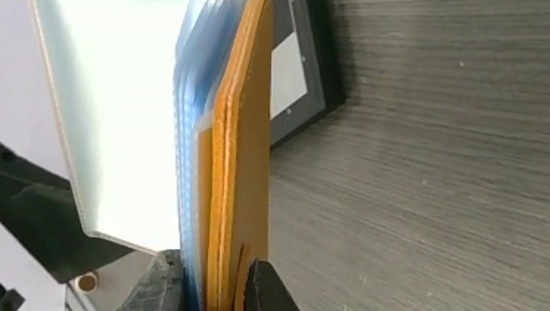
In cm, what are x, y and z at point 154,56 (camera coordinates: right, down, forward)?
(-3.1, -2.5, 16.4)

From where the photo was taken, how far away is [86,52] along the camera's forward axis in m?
0.172

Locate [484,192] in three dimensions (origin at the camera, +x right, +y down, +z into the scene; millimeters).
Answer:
(83, 15, 260)

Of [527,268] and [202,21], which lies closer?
[202,21]

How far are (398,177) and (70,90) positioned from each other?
0.170 m

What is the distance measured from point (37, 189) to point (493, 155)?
0.620 feet

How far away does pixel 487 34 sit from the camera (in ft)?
0.862

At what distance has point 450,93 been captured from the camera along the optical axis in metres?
0.278

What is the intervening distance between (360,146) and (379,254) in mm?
55

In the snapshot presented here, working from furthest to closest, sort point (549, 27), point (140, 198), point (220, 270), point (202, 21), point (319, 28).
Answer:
point (319, 28)
point (549, 27)
point (140, 198)
point (202, 21)
point (220, 270)

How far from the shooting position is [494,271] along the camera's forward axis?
25.4cm

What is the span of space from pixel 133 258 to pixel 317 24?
35.7cm

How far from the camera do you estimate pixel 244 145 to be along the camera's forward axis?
0.115 metres

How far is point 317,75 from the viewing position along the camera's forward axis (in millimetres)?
324

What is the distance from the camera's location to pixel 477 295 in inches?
10.25

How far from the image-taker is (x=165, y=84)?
167mm

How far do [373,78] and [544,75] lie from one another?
0.310 ft

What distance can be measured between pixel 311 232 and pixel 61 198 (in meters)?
0.146

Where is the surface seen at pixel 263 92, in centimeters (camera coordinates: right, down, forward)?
(-0.3, -1.3, 13.0)

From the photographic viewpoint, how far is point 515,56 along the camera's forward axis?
0.252 metres

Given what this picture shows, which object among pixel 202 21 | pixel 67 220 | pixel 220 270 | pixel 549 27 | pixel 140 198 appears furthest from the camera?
pixel 67 220

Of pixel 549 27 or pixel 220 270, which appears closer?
pixel 220 270

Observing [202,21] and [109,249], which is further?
[109,249]
